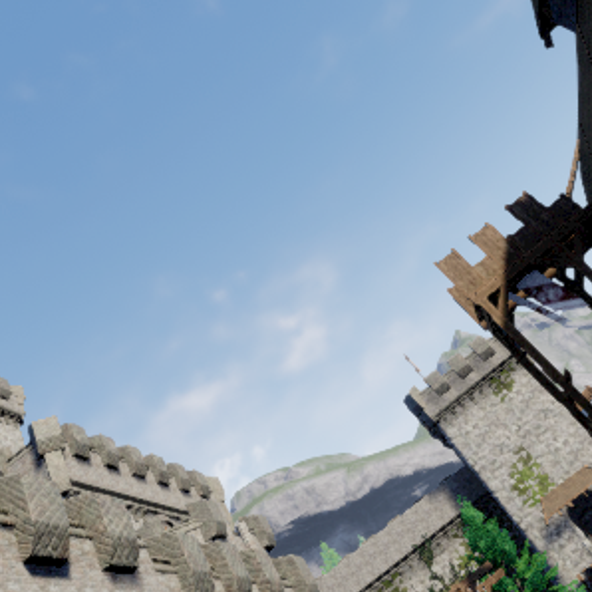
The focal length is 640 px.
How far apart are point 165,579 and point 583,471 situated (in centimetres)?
4461

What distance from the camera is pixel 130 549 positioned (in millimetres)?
17887

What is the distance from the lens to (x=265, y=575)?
84.3 feet

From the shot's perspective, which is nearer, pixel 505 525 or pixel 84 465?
pixel 84 465

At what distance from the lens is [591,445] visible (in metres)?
56.5

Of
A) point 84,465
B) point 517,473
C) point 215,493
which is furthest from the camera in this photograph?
point 517,473

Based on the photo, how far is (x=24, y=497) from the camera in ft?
48.7

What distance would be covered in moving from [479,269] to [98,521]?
18.2 m

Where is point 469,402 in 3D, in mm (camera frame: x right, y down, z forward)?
(14647, 8330, 60560)

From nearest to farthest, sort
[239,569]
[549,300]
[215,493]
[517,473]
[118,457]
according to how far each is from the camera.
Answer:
1. [239,569]
2. [549,300]
3. [118,457]
4. [215,493]
5. [517,473]

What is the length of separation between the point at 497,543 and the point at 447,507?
20.8m

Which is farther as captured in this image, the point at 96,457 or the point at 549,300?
the point at 96,457

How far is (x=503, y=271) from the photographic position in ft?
91.2

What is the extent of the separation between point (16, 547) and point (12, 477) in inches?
58.2

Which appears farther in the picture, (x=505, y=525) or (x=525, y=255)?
(x=505, y=525)

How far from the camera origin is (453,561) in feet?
196

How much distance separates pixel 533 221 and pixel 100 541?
20.9 metres

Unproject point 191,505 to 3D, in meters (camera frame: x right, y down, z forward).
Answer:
(-6.00, 10.91, 37.31)

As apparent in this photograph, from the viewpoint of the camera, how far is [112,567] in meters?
17.1

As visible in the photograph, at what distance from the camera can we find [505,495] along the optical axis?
2256 inches

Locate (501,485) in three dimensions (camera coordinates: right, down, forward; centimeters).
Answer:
(1600, 1426, 5763)

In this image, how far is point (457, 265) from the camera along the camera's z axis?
28668mm

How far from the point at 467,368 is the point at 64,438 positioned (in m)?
37.2
